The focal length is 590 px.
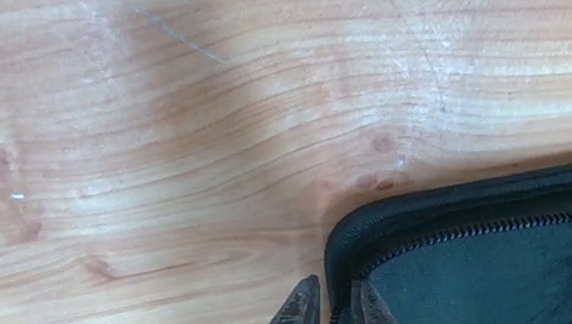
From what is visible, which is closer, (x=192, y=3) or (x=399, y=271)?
(x=192, y=3)

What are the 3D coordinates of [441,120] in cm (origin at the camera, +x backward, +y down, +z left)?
(-14.6, -1.0, -3.9)

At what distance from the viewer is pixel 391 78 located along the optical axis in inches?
5.53

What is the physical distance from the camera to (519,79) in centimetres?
14.3

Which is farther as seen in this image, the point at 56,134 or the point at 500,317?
the point at 500,317

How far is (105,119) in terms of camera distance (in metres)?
0.14

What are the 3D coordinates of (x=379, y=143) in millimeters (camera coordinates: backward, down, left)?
(-147, -4, -23)

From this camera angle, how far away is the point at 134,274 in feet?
0.50

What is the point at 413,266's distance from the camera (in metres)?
0.15

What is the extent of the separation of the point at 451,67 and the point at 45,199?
0.10m

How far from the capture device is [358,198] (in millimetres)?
152

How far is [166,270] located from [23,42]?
2.46 inches

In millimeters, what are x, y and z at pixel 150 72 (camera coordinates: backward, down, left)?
(-135, -19, 29)

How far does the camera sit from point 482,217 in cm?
14.9

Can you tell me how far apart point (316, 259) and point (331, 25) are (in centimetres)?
6.1

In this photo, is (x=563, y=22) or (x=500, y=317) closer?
(x=563, y=22)

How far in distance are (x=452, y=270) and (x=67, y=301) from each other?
0.10m

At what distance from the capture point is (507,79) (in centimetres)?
14.3

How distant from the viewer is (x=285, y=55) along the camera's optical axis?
136 mm

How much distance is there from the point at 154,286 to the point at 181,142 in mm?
41
